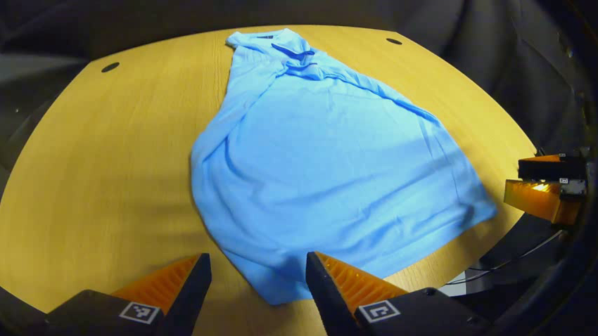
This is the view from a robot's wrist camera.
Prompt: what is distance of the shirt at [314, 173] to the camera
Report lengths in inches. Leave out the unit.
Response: 8.8

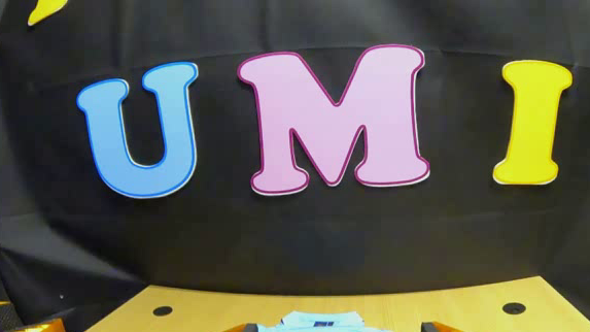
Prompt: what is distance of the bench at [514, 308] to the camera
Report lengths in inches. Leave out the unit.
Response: 19.9

